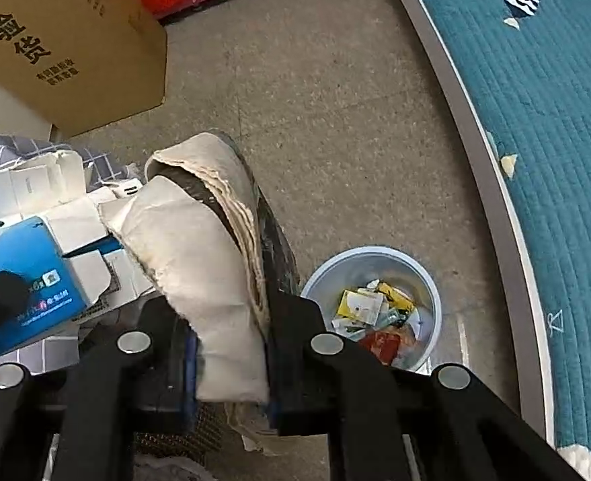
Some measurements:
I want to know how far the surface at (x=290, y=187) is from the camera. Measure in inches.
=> 42.3 in from the camera.
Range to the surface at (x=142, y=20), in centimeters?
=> It's about 117.7 cm away.
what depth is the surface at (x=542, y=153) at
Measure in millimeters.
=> The surface at (x=542, y=153) sits about 501 mm away.
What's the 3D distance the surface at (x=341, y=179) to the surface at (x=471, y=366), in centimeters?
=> approx 56.0 cm
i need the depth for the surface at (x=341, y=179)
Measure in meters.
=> Its depth is about 1.041 m.
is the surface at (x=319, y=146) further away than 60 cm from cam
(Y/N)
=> Y
